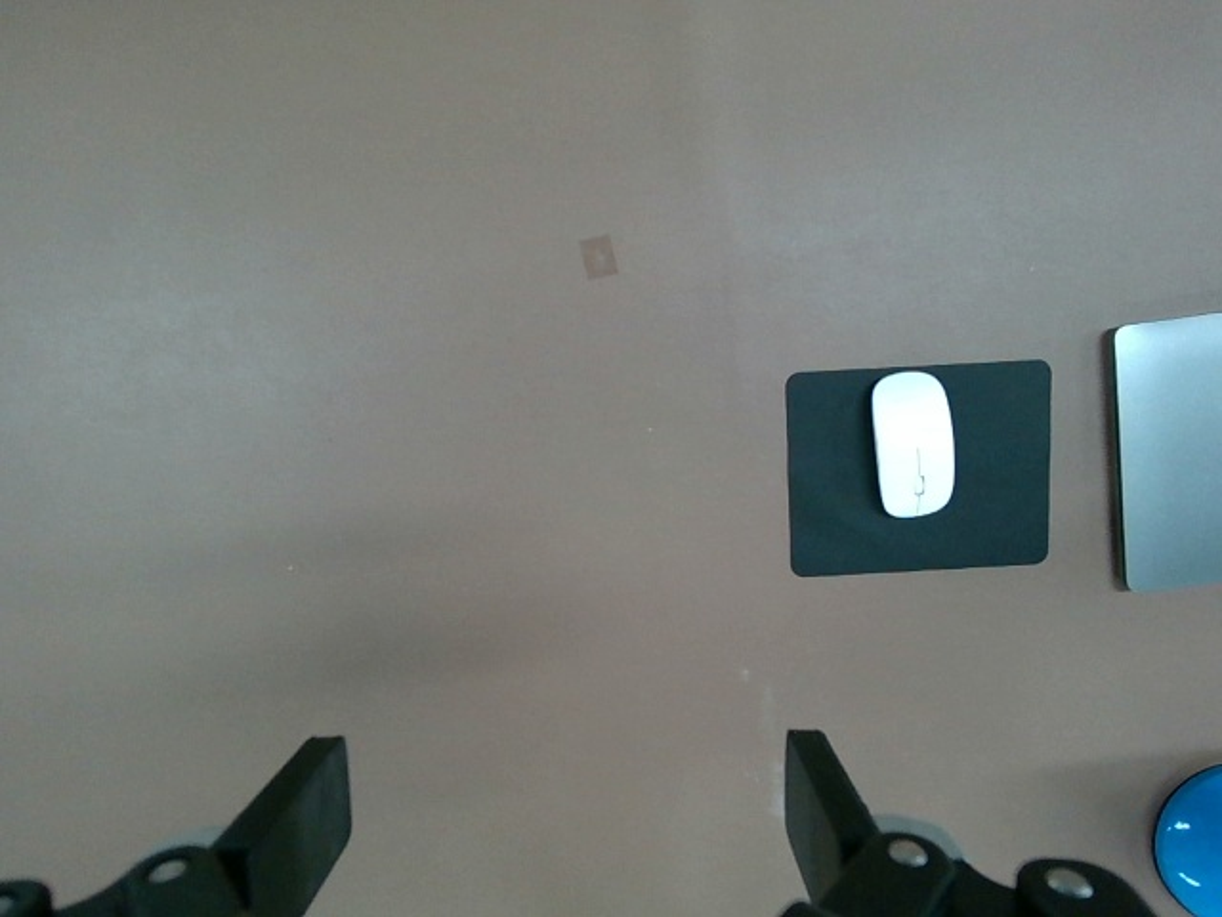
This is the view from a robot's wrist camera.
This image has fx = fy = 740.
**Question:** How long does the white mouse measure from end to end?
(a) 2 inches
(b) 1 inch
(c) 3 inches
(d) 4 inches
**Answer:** (d)

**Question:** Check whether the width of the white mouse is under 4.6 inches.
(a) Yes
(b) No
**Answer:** (a)

